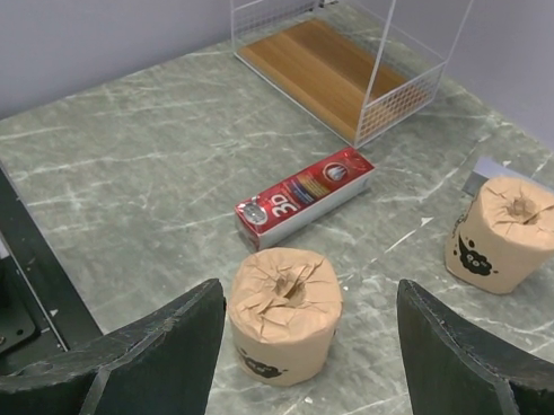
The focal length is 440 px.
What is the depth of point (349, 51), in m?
0.808
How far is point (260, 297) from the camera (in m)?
0.400
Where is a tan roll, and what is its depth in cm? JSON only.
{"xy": [284, 315], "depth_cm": 39.2}
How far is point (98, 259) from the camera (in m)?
0.534
